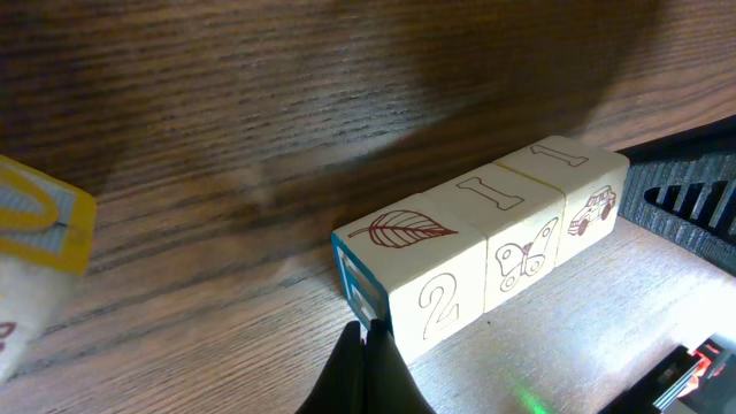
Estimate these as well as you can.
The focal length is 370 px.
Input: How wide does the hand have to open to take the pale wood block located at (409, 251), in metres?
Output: 0.041 metres.
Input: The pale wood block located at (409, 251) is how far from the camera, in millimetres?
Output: 93 millimetres.
